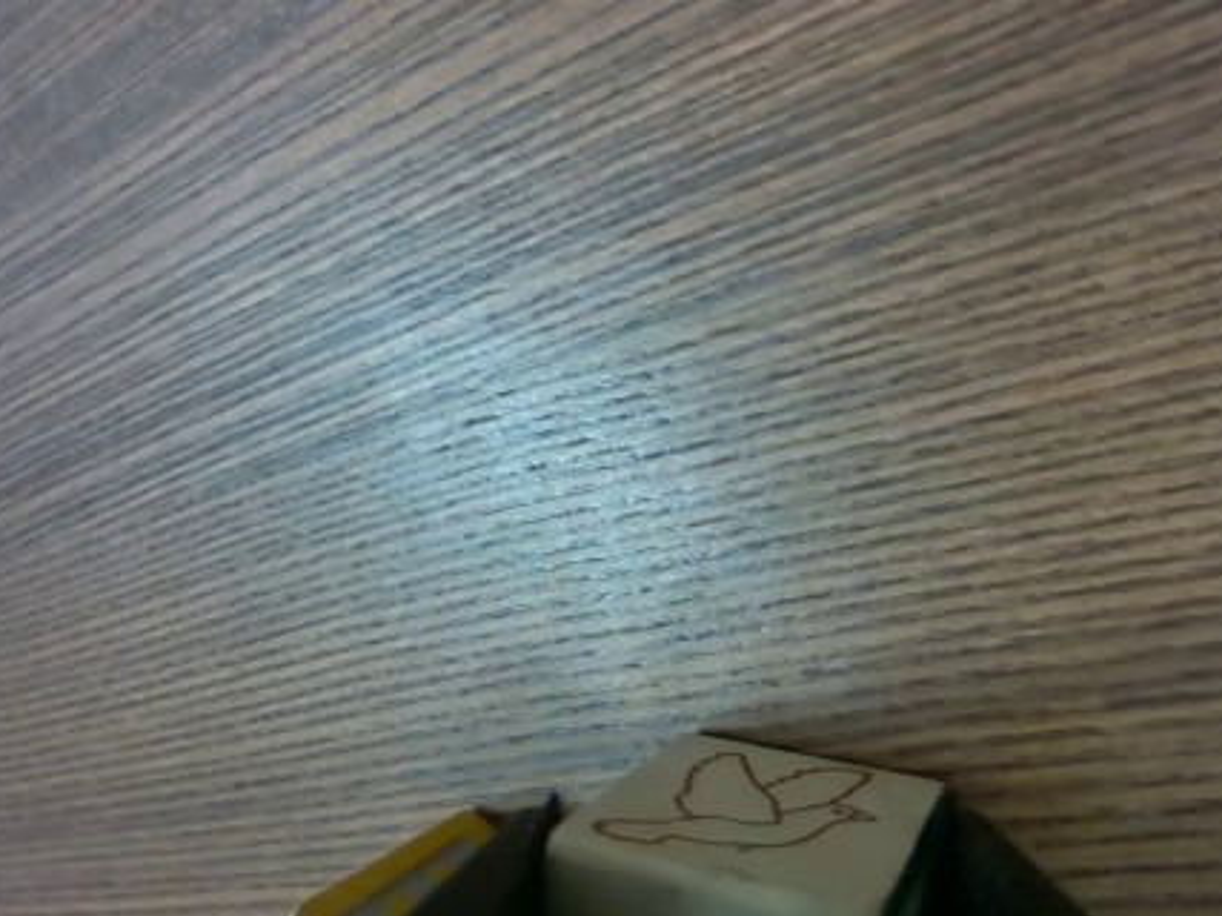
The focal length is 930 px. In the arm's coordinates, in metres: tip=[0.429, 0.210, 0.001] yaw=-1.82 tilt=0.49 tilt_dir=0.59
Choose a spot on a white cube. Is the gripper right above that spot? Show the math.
White cube: at (734, 874)
Spot straight below the gripper: (750, 853)
Error right in the image ≈ 0.006 m
Error up in the image ≈ 0.008 m, ignoring height (the point only appears below the landing spot because of the viewpoint)
Image right, in the arm's axes = (cos(yaw), sin(yaw)) = (cos(-1.82), sin(-1.82)) = (-0.247, -0.969)
Image up, in the arm's axes = (-sin(yaw), cos(yaw)) = (0.969, -0.247)
Move = error right · image right + error up · image up = 0.006 · (-0.247, -0.969) + 0.008 · (0.969, -0.247) = (0.006, -0.008) m
Target = tip + move = (0.429, 0.210) + (0.006, -0.008) = (0.435, 0.202) m
Length of the move = √(0.006² + (-0.008)²) = 0.010 m
Lined up (within 0.02 m)? 0.010 < 0.02, so yes
